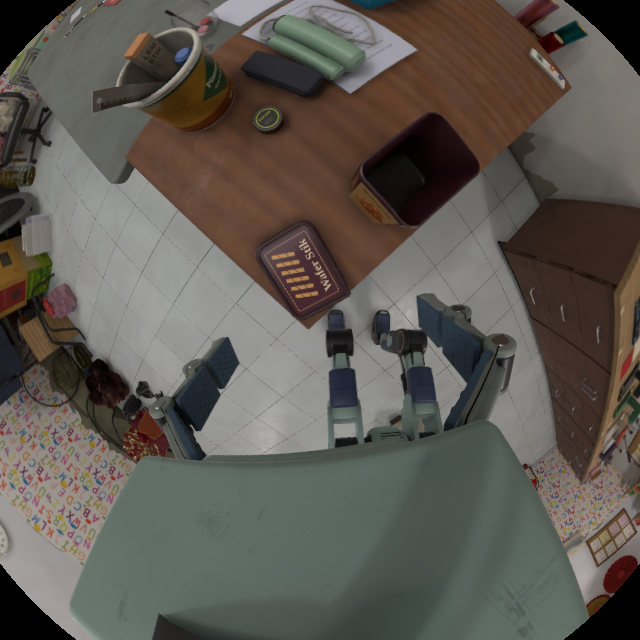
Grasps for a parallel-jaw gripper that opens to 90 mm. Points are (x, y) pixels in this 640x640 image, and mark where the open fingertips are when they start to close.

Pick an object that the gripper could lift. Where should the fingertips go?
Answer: [[251, 131], [288, 112]]

